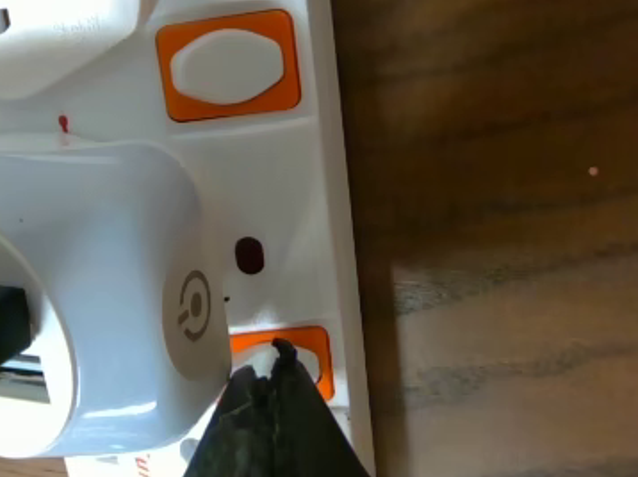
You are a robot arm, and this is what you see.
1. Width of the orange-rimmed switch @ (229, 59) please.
I'd put it at 1.5 cm.
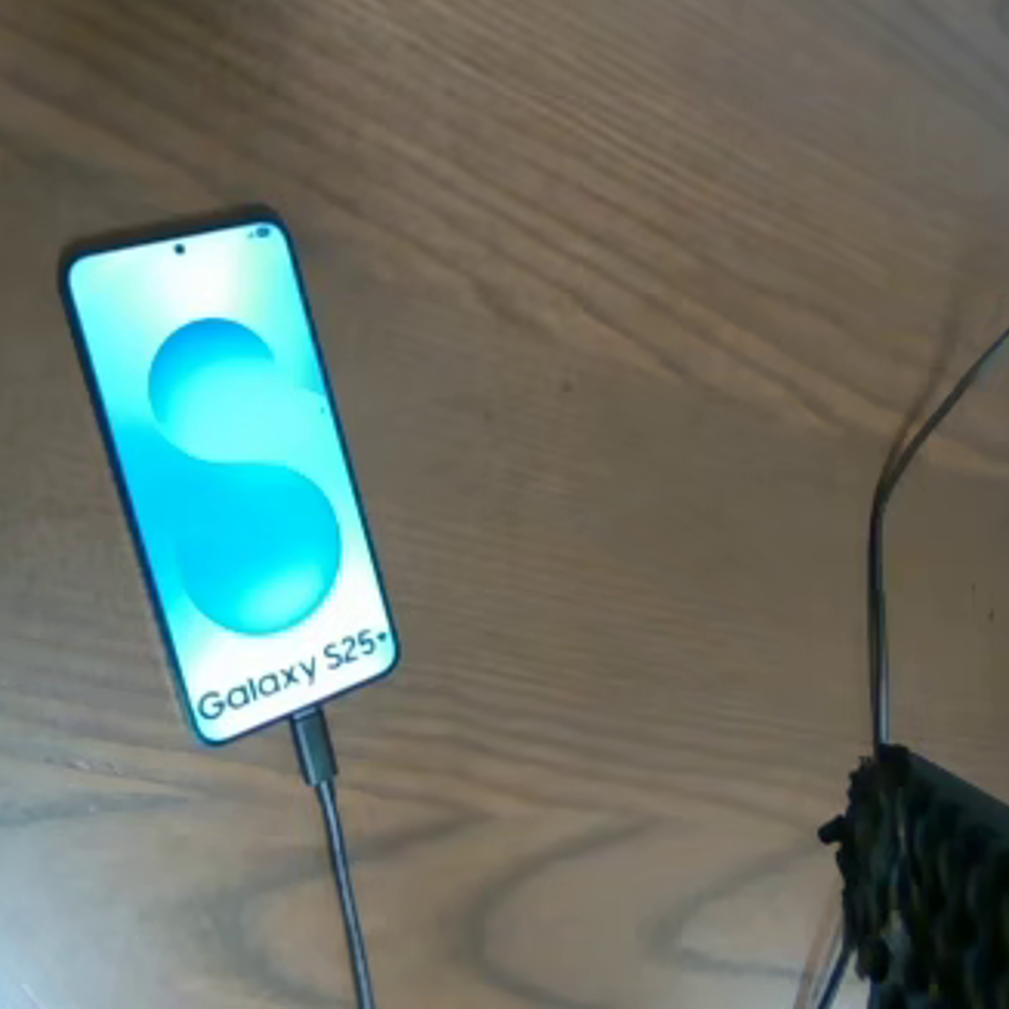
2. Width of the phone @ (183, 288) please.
I'd put it at 7.2 cm.
